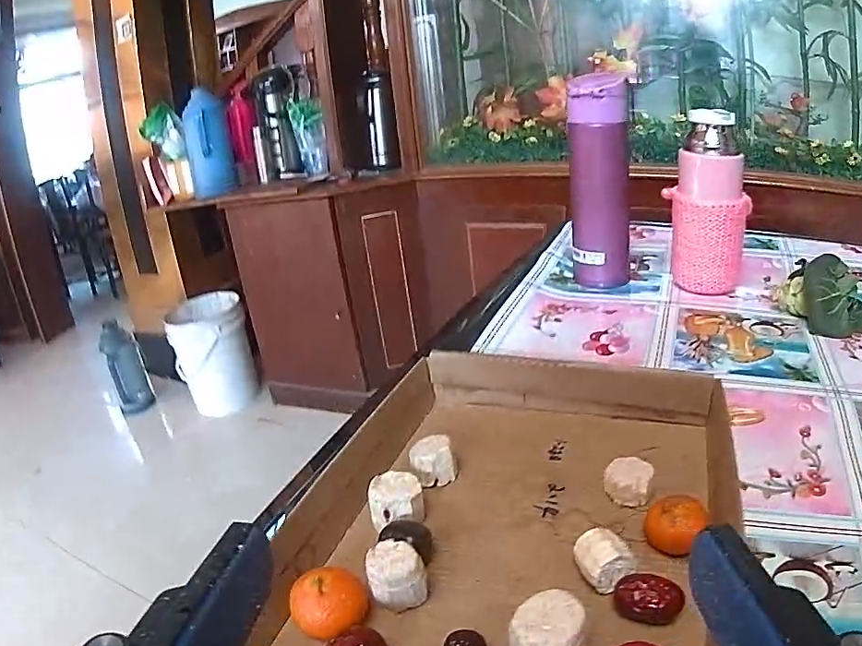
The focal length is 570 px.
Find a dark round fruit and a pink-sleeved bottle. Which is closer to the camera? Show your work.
Dark round fruit: pixel (409, 534), depth ≈ 27.0 cm
Pink-sleeved bottle: pixel (709, 210), depth ≈ 50.9 cm
Depths: 27.0 < 50.9
Closer to the camera: dark round fruit
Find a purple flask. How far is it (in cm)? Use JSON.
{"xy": [601, 183], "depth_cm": 54.5}
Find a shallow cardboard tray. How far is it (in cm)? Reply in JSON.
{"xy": [578, 390], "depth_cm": 38.0}
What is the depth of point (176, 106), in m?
1.73
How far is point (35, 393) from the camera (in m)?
2.17
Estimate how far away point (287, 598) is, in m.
0.25
